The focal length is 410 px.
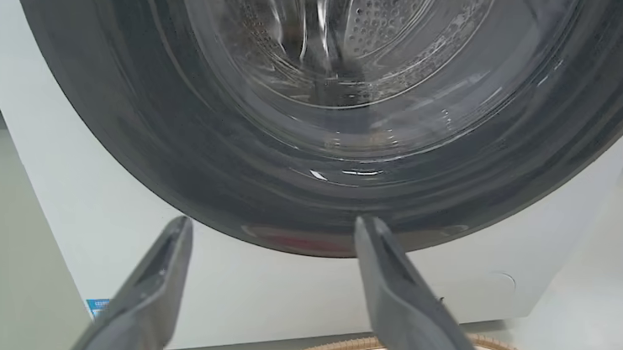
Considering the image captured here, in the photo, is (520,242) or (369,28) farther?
(520,242)

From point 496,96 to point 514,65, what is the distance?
0.028 m

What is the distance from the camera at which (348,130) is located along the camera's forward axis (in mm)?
383

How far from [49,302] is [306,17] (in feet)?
1.857

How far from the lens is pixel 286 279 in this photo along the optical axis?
0.467 m

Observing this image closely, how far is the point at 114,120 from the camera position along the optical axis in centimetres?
30.3

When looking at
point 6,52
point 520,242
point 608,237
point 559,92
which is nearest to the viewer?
point 6,52

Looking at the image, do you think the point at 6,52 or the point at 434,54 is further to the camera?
the point at 434,54

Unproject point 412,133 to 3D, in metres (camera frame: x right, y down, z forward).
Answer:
(0.092, -0.037, 0.392)

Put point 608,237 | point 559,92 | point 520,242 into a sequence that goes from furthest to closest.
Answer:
point 608,237 > point 520,242 > point 559,92

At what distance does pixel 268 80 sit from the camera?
357 mm

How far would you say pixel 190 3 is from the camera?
301mm

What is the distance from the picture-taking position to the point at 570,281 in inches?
28.89

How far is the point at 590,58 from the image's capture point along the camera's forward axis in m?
0.355

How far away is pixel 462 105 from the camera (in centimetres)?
39.0

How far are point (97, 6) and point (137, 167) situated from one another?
122 mm

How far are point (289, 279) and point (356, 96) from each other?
0.219 metres

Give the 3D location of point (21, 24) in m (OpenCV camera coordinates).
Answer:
(-0.203, -0.107, 0.277)

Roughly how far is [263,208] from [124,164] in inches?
4.89

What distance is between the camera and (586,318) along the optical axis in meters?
0.670

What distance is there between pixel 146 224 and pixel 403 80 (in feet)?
0.915

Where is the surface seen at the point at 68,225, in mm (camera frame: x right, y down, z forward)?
(-238, 49, 379)
